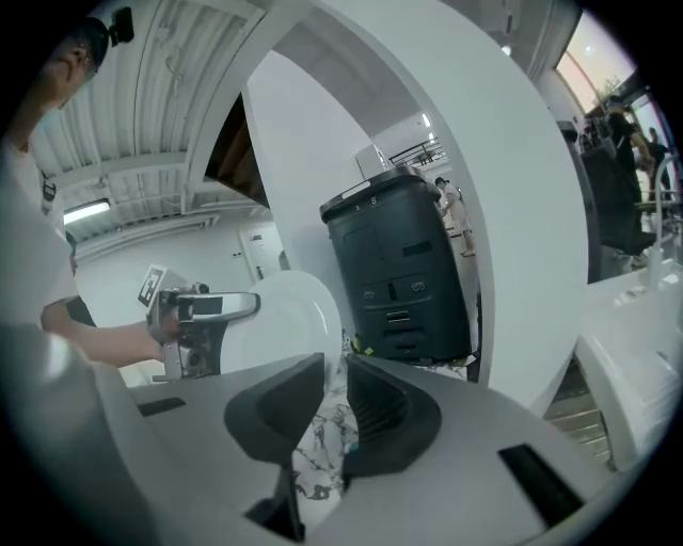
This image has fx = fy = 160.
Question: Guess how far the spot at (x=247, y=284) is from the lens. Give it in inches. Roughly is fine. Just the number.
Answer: 120

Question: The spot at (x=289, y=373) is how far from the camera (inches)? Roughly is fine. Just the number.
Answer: 3

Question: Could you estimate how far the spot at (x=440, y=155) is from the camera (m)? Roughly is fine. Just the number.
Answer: 3.50

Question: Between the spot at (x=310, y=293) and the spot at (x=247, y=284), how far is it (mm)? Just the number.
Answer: 3449

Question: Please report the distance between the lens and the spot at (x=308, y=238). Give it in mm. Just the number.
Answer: 922

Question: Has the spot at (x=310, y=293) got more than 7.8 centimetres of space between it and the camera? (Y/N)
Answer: Y

